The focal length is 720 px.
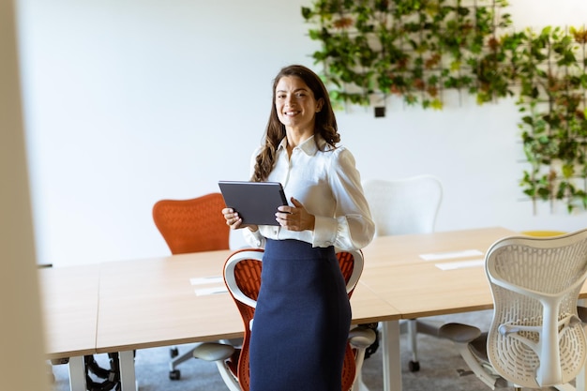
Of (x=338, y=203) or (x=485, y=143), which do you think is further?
(x=485, y=143)

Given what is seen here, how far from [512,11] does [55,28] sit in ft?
11.7

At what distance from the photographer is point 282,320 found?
2166 mm

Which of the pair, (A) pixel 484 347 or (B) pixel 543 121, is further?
(B) pixel 543 121

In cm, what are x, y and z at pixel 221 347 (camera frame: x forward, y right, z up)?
(246, -25, -52)

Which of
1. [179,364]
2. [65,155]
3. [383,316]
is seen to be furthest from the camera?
[65,155]

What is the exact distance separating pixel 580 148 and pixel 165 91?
137 inches

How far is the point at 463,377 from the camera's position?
374cm

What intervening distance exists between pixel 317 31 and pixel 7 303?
17.5ft

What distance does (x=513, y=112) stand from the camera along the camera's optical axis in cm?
593

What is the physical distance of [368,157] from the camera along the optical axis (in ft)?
18.9

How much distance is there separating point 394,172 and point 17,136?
5.54m

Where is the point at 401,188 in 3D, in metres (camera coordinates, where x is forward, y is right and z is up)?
(4.33, 0.65, 0.04)

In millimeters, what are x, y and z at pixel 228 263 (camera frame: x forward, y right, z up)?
(2398, -218, -229)

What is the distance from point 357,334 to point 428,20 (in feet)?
12.5

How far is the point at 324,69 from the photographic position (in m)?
5.62

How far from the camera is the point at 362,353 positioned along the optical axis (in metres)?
2.60

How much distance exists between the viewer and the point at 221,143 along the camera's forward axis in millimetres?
5492

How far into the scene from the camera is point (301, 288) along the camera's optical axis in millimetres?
2115

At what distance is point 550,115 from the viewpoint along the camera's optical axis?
5.96 meters

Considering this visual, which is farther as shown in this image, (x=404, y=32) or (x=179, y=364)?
(x=404, y=32)

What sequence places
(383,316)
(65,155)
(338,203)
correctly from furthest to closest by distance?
(65,155), (383,316), (338,203)

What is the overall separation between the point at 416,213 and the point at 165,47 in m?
2.31
